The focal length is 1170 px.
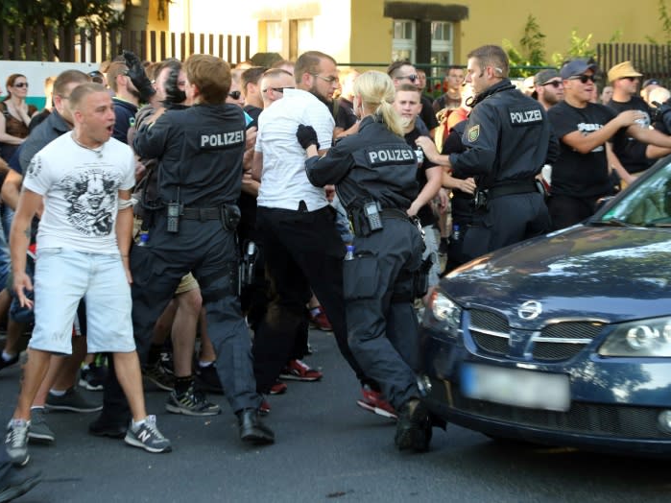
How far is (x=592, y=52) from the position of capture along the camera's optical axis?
72.5 feet

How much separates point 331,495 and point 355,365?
1.48m

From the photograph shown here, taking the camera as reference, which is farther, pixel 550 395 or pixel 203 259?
pixel 203 259

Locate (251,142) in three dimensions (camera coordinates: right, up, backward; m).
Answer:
(-0.53, 0.68, -7.32)

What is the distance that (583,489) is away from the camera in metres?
5.19

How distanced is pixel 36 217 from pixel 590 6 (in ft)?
58.0

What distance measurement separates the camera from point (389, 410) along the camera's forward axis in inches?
259

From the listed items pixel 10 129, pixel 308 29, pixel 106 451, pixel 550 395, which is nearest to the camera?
pixel 550 395

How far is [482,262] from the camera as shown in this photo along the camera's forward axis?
589 cm

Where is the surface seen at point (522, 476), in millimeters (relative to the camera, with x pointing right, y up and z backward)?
(865, -1040, -5408)

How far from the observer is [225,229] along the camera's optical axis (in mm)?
6378

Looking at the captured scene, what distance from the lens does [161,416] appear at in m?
6.79

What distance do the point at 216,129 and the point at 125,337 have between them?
1230mm

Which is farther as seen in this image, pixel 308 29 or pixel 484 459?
pixel 308 29

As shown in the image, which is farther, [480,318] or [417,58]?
[417,58]

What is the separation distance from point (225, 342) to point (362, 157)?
4.02 ft

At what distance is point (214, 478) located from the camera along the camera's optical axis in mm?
5503

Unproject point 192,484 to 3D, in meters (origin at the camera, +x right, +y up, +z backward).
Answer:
(-0.66, -1.08, -5.41)

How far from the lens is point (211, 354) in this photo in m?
7.55

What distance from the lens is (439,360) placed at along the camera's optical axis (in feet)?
17.8

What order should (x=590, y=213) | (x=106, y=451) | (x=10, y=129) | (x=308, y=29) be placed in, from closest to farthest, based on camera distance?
(x=106, y=451) < (x=590, y=213) < (x=10, y=129) < (x=308, y=29)

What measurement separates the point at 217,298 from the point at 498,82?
2.54 meters

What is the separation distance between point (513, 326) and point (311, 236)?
1814 mm
